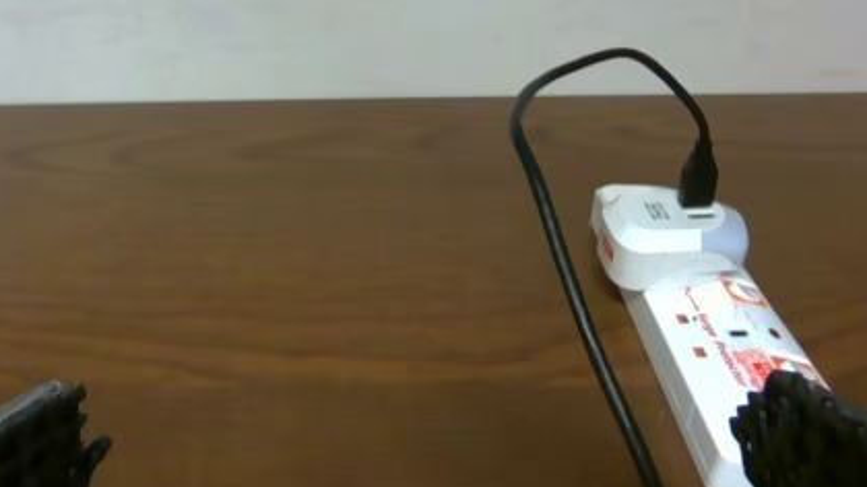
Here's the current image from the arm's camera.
Q1. how far left or right do the fingers have to go to be in line with the white adapter at pixel (717, 337)
Answer in a sentence.
A1. The lateral shift required before the jaws line up with the white adapter at pixel (717, 337) is 5.7 inches right.

Q2. how far do the fingers have to go forward to get to the white adapter at pixel (717, 337)
Answer in a sentence.
A2. The fingertips would come level with the white adapter at pixel (717, 337) after a forward move of 7.1 inches.

